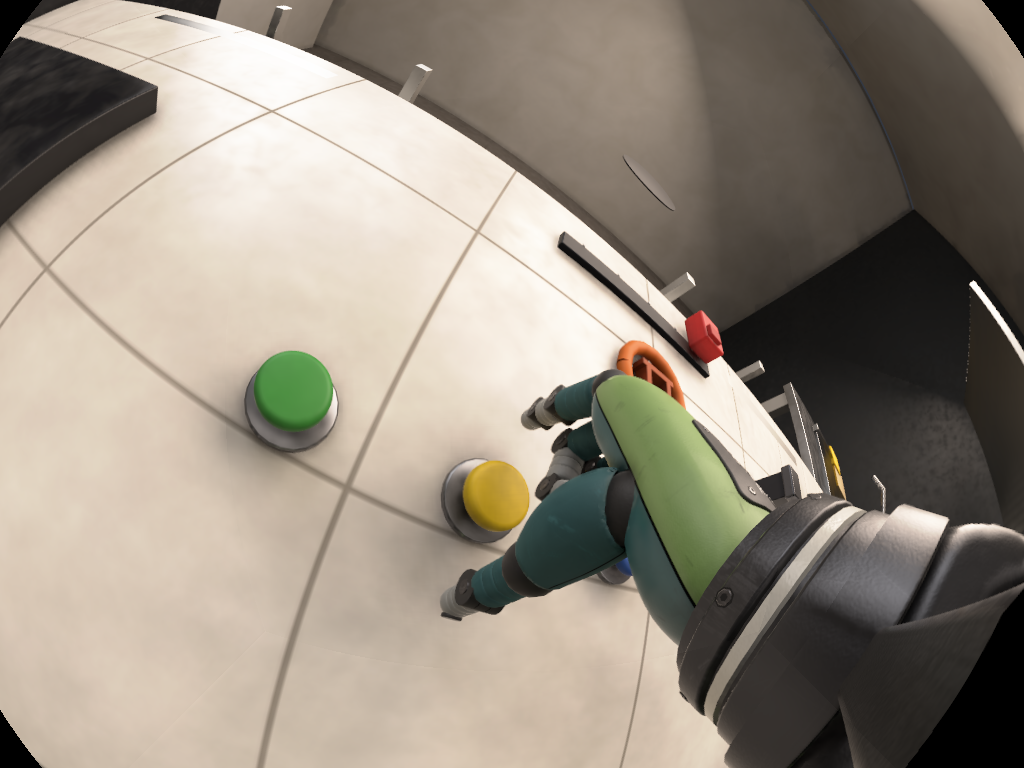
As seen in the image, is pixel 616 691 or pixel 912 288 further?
pixel 912 288

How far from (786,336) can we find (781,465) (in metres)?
2.775

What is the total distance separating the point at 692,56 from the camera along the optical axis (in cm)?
159.4

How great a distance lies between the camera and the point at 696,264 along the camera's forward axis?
2.955m

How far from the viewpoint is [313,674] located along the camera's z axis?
113 millimetres

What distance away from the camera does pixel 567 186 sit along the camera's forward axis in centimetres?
269.8

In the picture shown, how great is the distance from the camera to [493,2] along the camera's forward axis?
156.0cm

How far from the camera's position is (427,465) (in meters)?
0.198

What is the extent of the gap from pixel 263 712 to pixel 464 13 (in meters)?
3.224

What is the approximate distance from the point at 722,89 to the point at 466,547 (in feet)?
10.161

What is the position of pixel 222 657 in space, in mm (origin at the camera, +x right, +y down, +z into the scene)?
(-128, 121, 92)

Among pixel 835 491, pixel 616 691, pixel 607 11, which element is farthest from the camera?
pixel 607 11

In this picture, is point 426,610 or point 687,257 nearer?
point 426,610

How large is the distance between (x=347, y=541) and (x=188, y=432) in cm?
9.6

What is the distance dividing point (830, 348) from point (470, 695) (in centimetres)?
328.6

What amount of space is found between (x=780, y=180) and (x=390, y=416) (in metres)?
3.380

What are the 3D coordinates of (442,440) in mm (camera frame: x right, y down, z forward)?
(-41, 33, 211)

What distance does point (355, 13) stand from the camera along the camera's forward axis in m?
1.619

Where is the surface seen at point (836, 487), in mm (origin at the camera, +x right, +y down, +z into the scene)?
(1597, 509, 1248)

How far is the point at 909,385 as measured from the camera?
1.417 meters

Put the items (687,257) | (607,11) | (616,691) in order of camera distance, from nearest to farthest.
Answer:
(616,691)
(607,11)
(687,257)

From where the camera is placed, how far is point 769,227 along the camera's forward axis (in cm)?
243.4
